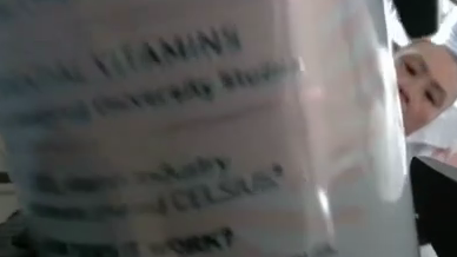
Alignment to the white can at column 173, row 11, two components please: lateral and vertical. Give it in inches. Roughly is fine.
1 inch left, 2 inches up
